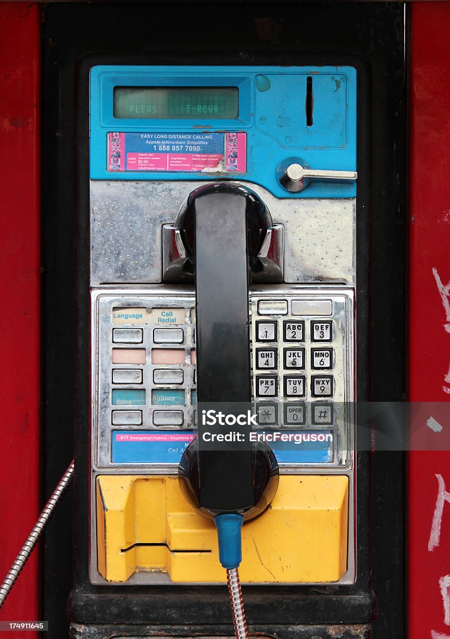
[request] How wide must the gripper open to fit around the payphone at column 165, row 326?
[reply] I'd put it at 18.1 cm.
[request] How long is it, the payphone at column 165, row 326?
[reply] I make the payphone at column 165, row 326 about 35.3 cm.
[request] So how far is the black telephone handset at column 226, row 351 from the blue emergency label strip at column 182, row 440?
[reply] Somewhere around 8.6 cm.
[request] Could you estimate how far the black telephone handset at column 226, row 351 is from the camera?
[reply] Its depth is about 57.8 cm.
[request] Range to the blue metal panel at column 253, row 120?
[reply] The depth is 63.7 cm.
